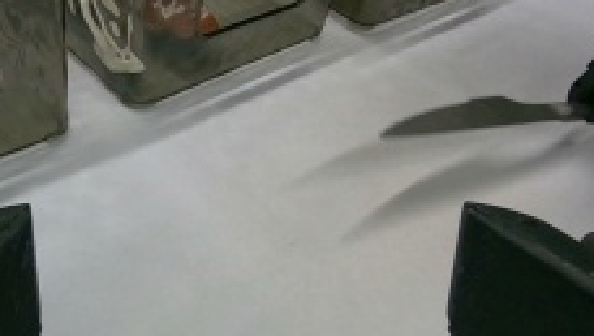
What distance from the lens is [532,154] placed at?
329 millimetres

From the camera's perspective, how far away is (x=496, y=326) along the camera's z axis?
9.1 cm

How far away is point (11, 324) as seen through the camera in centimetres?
7.9

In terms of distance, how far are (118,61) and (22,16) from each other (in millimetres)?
71

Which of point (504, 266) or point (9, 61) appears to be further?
point (9, 61)

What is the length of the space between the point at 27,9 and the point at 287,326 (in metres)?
0.152

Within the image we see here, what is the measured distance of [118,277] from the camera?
0.205 meters

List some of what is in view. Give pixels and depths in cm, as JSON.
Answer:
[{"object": "knife", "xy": [485, 115], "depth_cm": 34.8}]

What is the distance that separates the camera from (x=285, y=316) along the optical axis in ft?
0.699

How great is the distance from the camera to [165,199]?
240 mm

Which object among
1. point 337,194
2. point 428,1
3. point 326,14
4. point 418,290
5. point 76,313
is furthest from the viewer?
point 428,1

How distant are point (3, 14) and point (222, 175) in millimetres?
115

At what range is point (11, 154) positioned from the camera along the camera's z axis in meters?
0.234

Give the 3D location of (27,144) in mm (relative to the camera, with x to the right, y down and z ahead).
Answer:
(-120, -11, 237)

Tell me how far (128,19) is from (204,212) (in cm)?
9.3

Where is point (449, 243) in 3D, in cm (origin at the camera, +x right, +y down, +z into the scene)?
(6.6, 3.4, 26.3)

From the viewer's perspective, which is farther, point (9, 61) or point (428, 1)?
point (428, 1)

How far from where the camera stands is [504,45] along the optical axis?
1.378ft
